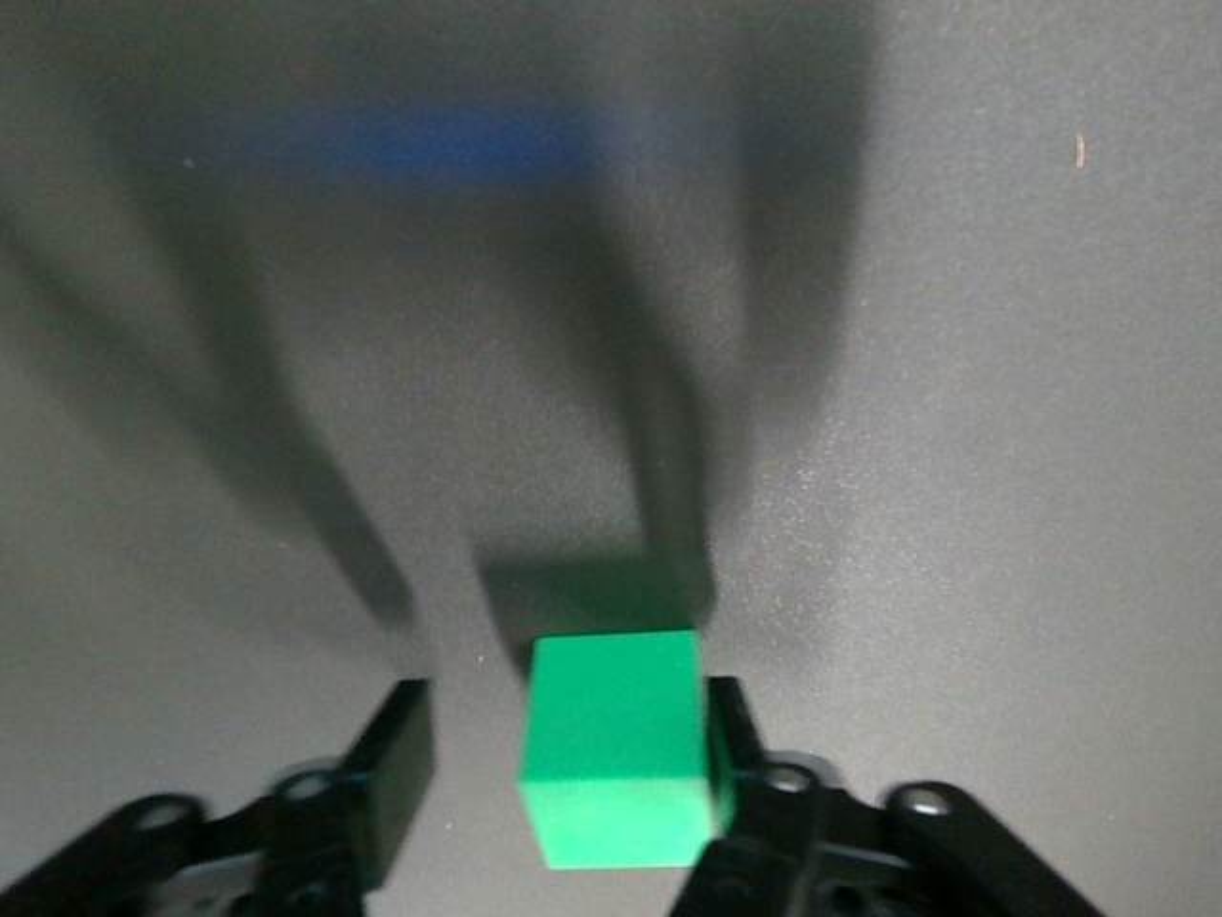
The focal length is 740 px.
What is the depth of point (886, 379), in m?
0.117
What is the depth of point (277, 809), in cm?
10.9
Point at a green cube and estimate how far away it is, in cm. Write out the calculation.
Pixel: (615, 776)
Opposite edges: (614, 632), (628, 867)
Size in the image = sqrt((628 - 614)**2 + (867 - 632)**2) = 235 px
Physical size ~ 4.7 cm
Depth = focal length * physical size / size in the image = 740 * 4.7 / 235 = 14.8 cm
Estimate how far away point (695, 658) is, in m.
0.152
